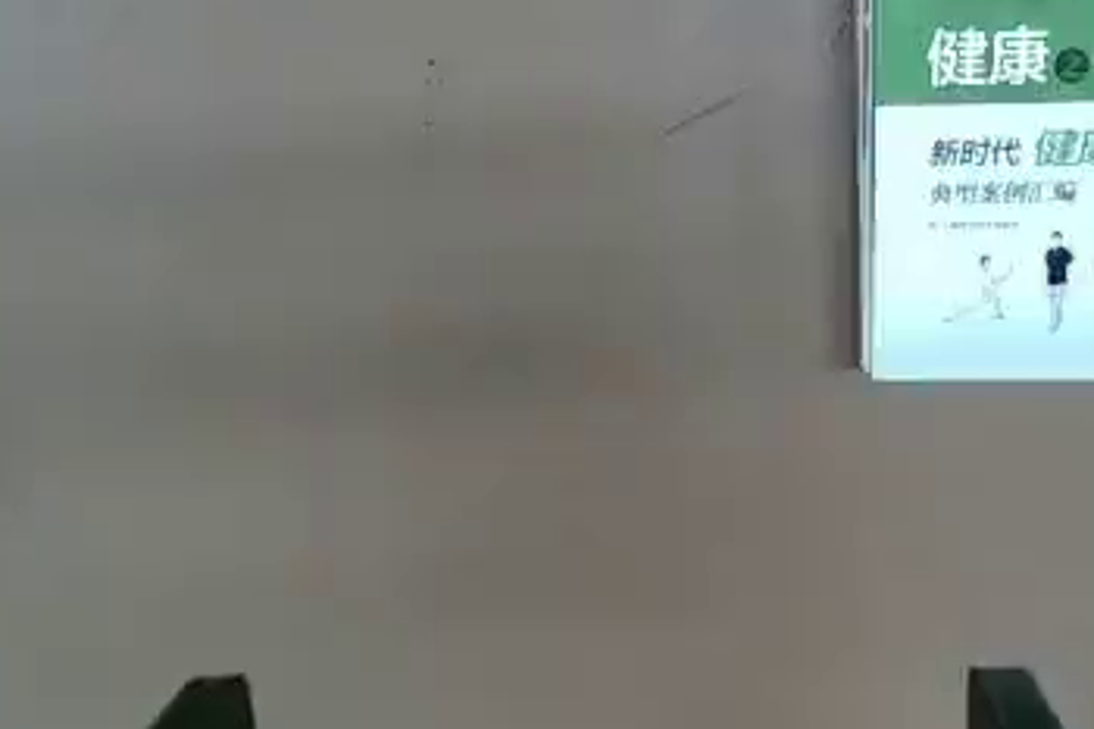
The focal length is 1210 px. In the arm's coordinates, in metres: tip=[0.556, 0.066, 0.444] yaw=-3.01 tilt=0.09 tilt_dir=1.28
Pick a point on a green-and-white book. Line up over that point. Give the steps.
Green-and-white book: pixel (1073, 111)
Where the gripper would land: (707, 186)
Gap right in the picture ≈ 0.160 m
Gap up in the picture ≈ 0.038 m
Picture right, in the arm's axes = (cos(yaw), sin(yaw)) = (cos(-3.01), sin(-3.01)) = (-0.991, -0.131)
Picture up, in the arm's axes = (-sin(yaw), cos(yaw)) = (0.131, -0.991)
Move = gap right * picture right + gap up * picture up = 0.160 * (-0.991, -0.131) + 0.038 * (0.131, -0.991) = (-0.154, -0.059) m
Target = tip + move = (0.556, 0.066) + (-0.154, -0.059) = (0.402, 0.007) m
Distance to move = sqrt((-0.154)^2 + (-0.059)^2) = 0.165 m
Lined up before the move (within 0.02 m)? 0.165 >= 0.02, so no
